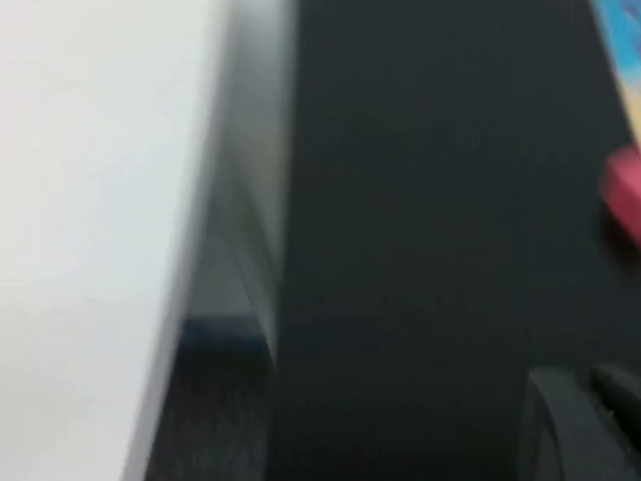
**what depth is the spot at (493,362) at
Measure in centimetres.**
The depth is 45.2 centimetres.

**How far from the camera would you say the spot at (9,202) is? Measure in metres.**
Approximately 0.569 metres.

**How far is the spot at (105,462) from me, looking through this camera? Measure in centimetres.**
About 42.8 centimetres from the camera.

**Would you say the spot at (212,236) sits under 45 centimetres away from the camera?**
Nope

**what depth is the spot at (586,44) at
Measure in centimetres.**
Approximately 60.2 centimetres.

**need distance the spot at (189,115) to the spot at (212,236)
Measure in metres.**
~0.400 metres

